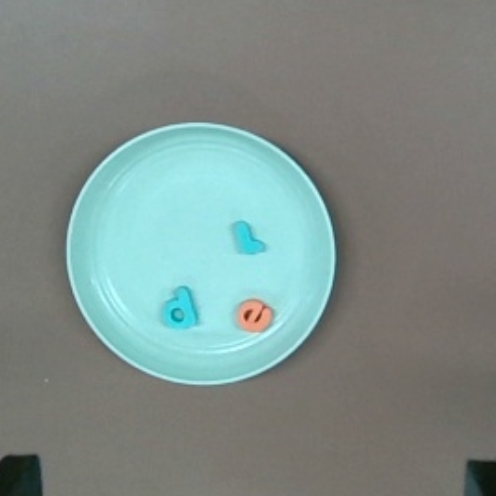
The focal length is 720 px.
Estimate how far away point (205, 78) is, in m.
0.533
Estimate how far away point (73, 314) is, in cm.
56.5
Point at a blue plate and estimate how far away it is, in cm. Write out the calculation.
Location: (201, 240)
Opposite edges: (67, 253), (335, 253)
Apparent span = 335 - 67 = 268 px
Physical span ~ 19.9 cm
Distance = focal length * physical span / apparent span = 720 * 19.9 / 268 = 53.5 cm
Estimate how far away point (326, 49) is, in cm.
52.9
